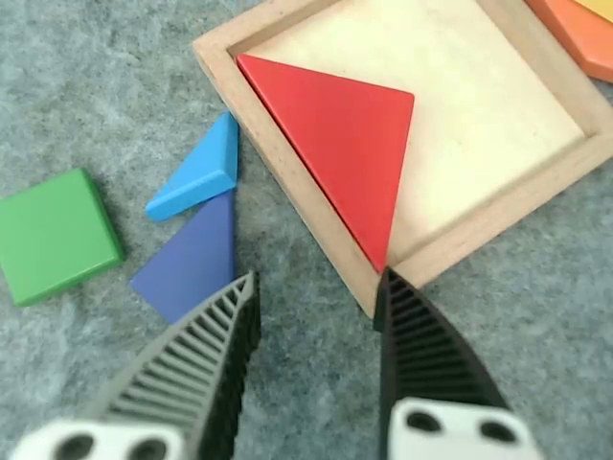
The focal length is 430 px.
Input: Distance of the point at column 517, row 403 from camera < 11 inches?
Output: Yes
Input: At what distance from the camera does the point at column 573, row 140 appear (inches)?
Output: 6.6 inches
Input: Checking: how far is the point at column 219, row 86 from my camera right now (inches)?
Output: 6.1 inches
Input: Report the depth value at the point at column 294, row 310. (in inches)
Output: 5.9 inches
